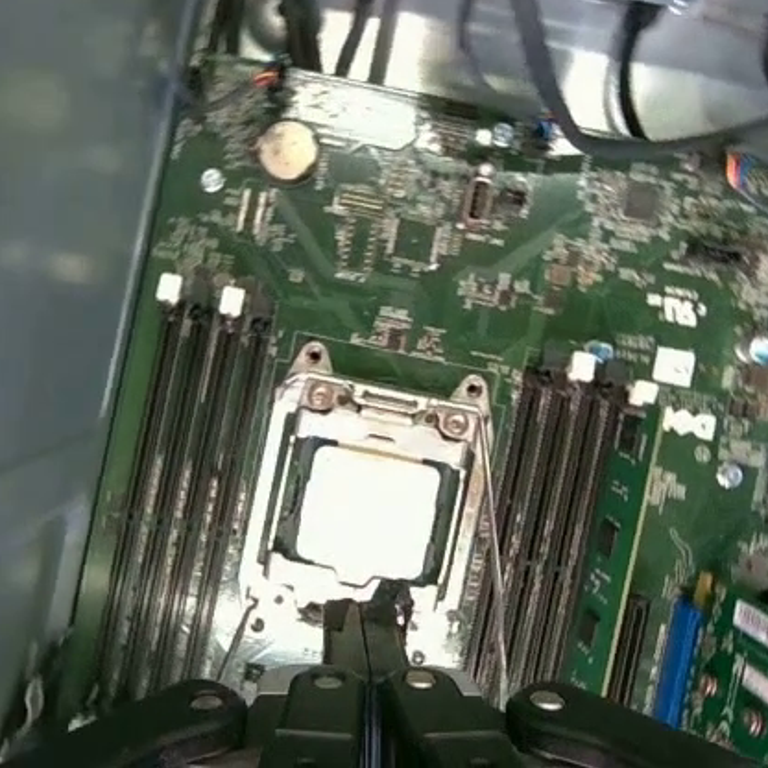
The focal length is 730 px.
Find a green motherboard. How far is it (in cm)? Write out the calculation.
Pixel: (423, 237)
Edges: (486, 686), (489, 114)
Apparent size = √((489 - 486)² + (686 - 114)²) = 572 px
Real size ≈ 19.7 cm
Depth = focal length × real size / apparent size = 730 × 19.7 / 572 = 25.1 cm
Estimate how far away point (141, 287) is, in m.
0.253
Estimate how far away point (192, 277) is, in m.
0.253
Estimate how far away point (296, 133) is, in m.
0.247
